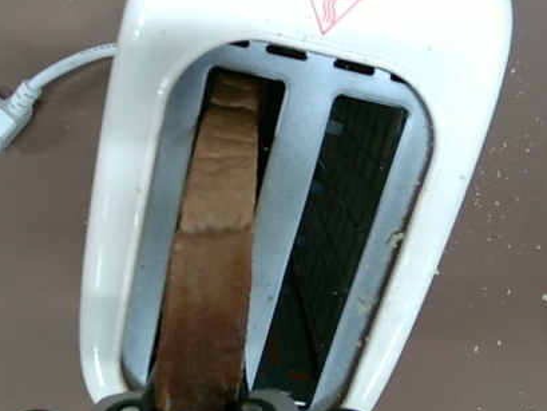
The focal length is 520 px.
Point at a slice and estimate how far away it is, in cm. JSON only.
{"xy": [218, 251], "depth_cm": 12.8}
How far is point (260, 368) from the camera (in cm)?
20.8
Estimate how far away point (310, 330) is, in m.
0.211
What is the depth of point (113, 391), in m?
0.198
